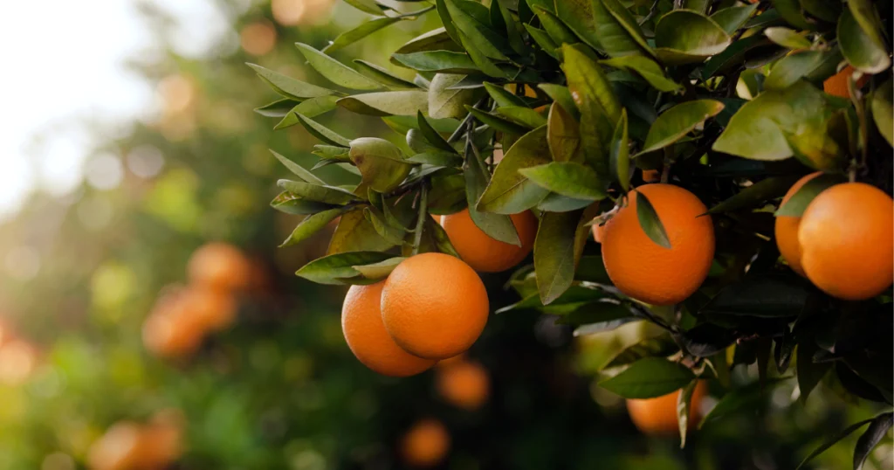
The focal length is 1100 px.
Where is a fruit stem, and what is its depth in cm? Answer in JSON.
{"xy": [420, 217], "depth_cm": 73.8}
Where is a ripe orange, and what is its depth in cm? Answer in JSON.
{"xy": [654, 259], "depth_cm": 66.9}
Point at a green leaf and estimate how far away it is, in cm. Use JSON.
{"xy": [593, 107], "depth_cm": 63.7}
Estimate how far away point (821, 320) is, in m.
0.686
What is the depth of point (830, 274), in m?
0.610
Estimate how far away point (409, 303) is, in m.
0.713
